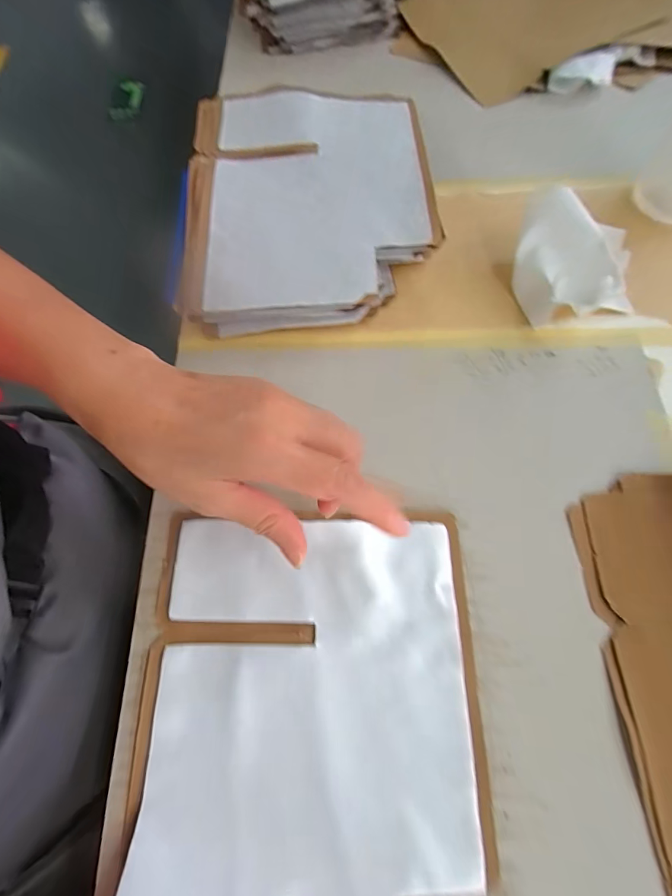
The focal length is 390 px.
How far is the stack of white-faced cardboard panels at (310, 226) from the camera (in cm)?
34.8
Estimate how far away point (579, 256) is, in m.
0.281
